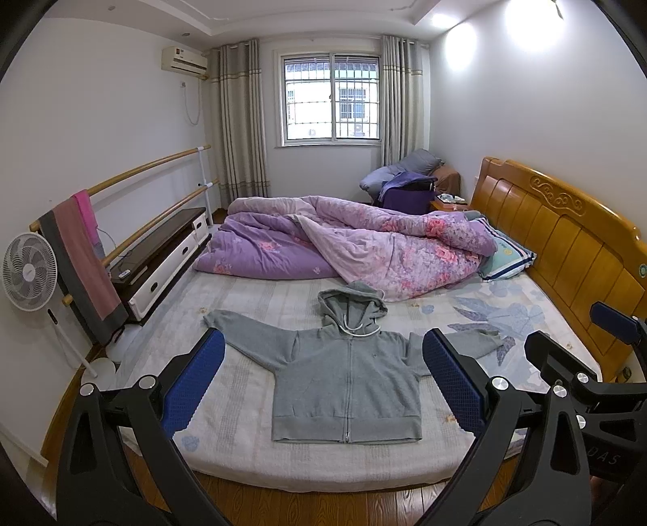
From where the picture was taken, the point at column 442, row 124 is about 8.7 feet away.
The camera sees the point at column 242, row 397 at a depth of 2.3 feet.
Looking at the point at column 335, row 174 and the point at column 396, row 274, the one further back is the point at column 335, row 174.
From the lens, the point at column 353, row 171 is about 11.1 feet away.
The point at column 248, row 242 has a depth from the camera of 4.5 feet.
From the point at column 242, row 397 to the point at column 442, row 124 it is 11.5 feet.
